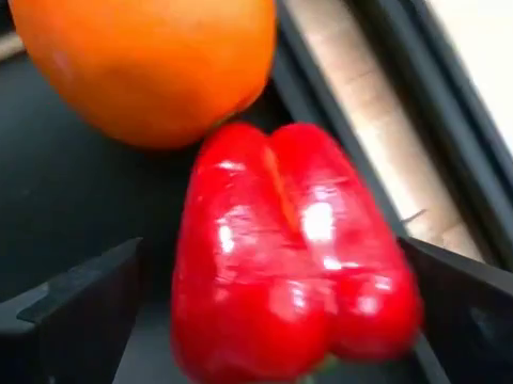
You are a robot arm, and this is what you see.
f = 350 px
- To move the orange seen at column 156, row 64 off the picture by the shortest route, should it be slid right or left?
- Left.
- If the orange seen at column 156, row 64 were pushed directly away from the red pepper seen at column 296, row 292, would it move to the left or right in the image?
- Left.
